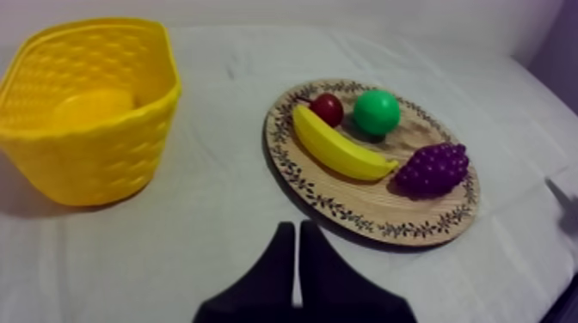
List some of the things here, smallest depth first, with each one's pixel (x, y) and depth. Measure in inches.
1. wooden plate: [373, 210], 14.7 in
2. purple grape bunch: [433, 170], 15.2 in
3. yellow plastic basket: [87, 107], 15.3 in
4. yellow banana: [324, 143], 15.5 in
5. red cherry: [328, 106], 17.1 in
6. green ball: [377, 112], 17.2 in

